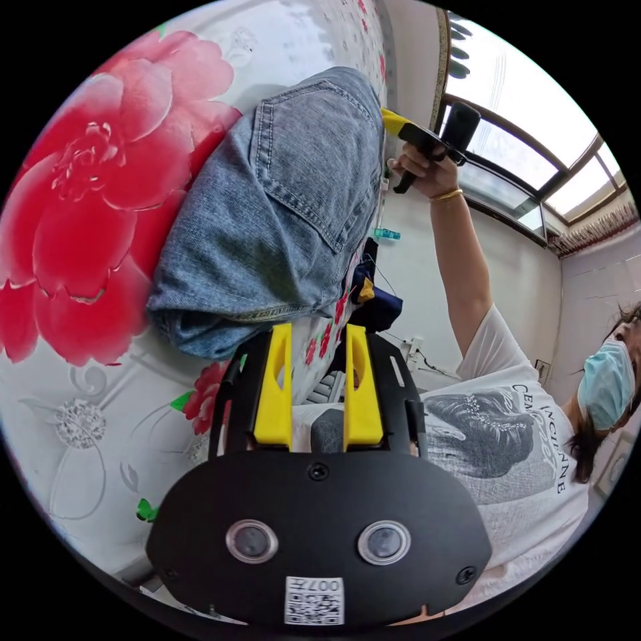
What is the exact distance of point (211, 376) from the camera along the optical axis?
151 millimetres

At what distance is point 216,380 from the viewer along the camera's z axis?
0.157 m
